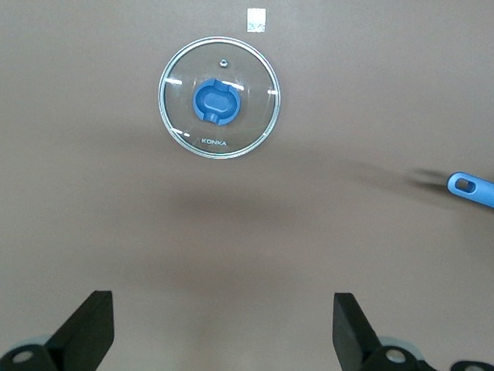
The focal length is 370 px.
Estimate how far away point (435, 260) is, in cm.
59.2
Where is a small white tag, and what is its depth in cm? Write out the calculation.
Position in the image: (256, 18)
Edge pixels: (257, 8), (257, 32)
Size in the image = 32 - 8 = 24 px
Real size ~ 3.1 cm
Depth = focal length * real size / size in the image = 370 * 3.1 / 24 = 47.8 cm
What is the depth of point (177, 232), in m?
0.576
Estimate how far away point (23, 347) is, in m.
0.106
